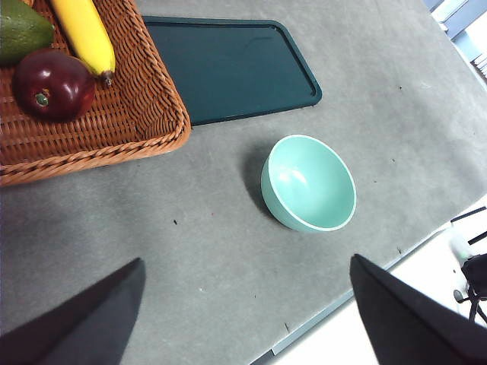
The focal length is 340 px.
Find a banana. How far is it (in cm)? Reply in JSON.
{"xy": [86, 34], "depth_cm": 34.2}
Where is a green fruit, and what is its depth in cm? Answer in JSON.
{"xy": [23, 29], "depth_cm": 30.5}
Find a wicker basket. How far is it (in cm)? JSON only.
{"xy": [145, 114], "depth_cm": 36.1}
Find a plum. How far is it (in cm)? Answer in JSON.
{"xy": [53, 84], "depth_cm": 28.9}
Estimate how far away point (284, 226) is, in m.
0.416
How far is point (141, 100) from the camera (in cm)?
36.1
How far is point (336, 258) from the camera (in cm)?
43.1
